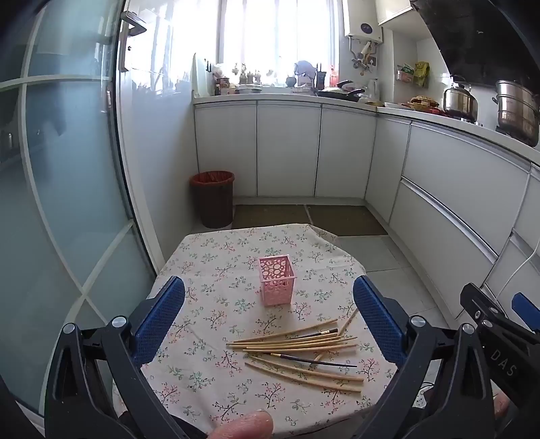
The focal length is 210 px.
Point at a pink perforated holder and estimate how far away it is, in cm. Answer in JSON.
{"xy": [277, 284], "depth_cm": 44.0}
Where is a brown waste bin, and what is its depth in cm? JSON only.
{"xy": [213, 198], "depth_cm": 113.6}
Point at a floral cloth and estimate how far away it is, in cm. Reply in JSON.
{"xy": [216, 270], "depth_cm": 58.1}
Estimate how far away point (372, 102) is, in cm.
130.8
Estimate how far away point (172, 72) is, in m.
0.73
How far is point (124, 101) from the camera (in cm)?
34.4
